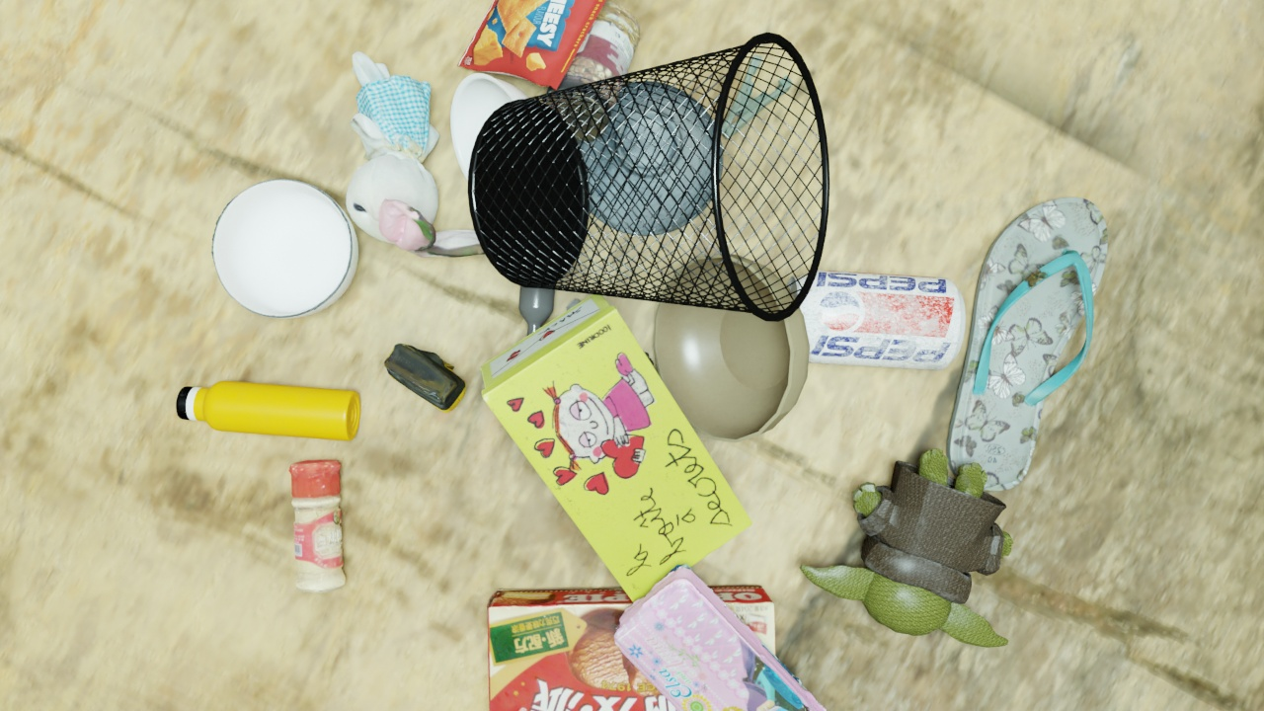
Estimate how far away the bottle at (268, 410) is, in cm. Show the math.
Edges: (176, 402), (360, 416)
True size ≈ 15.5 cm
Size in the image = √((360 - 176)² + (416 - 402)²) = 185 px
Focal length ≈ 910 px
Distance from the camera = focal length · true size / size in the image = 910 · 15.5 / 185 = 76.2 cm
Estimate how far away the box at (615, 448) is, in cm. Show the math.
Edges: (538, 328), (695, 564)
True size ≈ 22.5 cm
Size in the image = √((695 - 538)² + (564 - 328)²) = 283 px
Distance from the camera = focal length · true size / size in the image = 910 · 22.5 / 283 = 72.3 cm
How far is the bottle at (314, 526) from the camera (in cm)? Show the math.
Edges: (316, 459), (321, 592)
True size ≈ 11.2 cm
Size in the image = √((321 - 316)² + (592 - 459)²) = 133 px
Distance from the camera = focal length · true size / size in the image = 910 · 11.2 / 133 = 76.6 cm
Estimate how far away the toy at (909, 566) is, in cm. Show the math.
Edges: (802, 565), (999, 564)
True size ≈ 16.4 cm
Size in the image = √((999 - 802)² + (565 - 564)²) = 197 px
Distance from the camera = focal length · true size / size in the image = 910 · 16.4 / 197 = 75.8 cm
